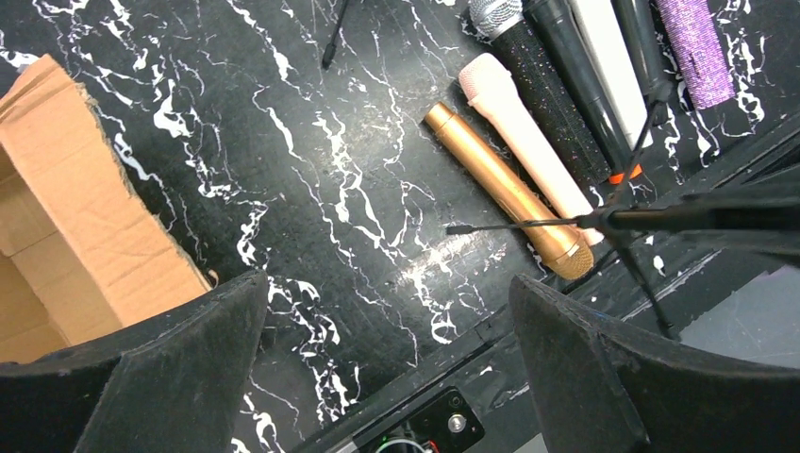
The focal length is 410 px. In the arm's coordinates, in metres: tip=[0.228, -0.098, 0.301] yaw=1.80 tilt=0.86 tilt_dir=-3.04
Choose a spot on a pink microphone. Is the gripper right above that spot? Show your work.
Pink microphone: pixel (484, 77)
Where the gripper would land: (351, 238)
Gap right in the image ≈ 0.128 m
Gap up in the image ≈ 0.160 m
Image right, in the arm's axes = (cos(yaw), sin(yaw)) = (cos(1.80), sin(1.80)) = (-0.227, 0.974)
Image up, in the arm's axes = (-sin(yaw), cos(yaw)) = (-0.974, -0.227)
Move = gap right × image right + gap up × image up = 0.128 × (-0.227, 0.974) + 0.160 × (-0.974, -0.227) = (-0.185, 0.088) m
Target = tip + move = (0.228, -0.098) + (-0.185, 0.088) = (0.043, -0.010) m
Length of the move = √((-0.185)² + 0.088²) = 0.205 m
Lined up (within 0.02 m)? 0.205 ≥ 0.02, so no
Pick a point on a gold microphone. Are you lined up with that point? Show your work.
Gold microphone: pixel (562, 247)
Where the gripper would land: (351, 238)
Gap right in the image ≈ 0.214 m
Gap up in the image ≈ -0.009 m
Image right, in the arm's axes = (cos(yaw), sin(yaw)) = (cos(1.80), sin(1.80)) = (-0.227, 0.974)
Image up, in the arm's axes = (-sin(yaw), cos(yaw)) = (-0.974, -0.227)
Move = gap right × image right + gap up × image up = 0.214 × (-0.227, 0.974) + (-0.009) × (-0.974, -0.227) = (-0.040, 0.210) m
Target = tip + move = (0.228, -0.098) + (-0.040, 0.210) = (0.188, 0.112) m
Length of the move = √((-0.040)² + 0.210²) = 0.214 m
Lined up (within 0.02 m)? 0.214 ≥ 0.02, so no
